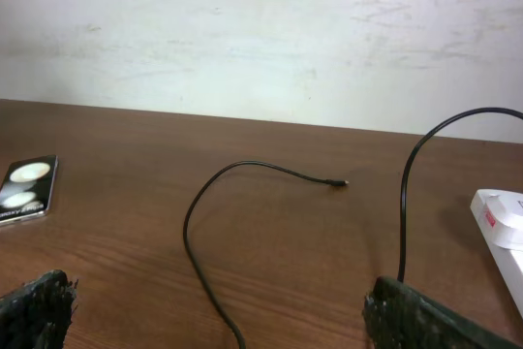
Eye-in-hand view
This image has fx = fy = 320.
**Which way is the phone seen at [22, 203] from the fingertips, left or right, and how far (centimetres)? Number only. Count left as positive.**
+26.7

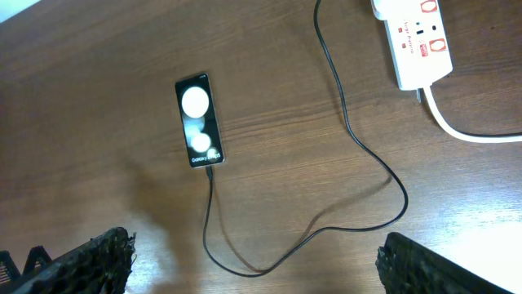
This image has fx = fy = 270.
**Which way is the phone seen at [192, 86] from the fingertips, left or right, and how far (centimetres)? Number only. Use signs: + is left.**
+12.5

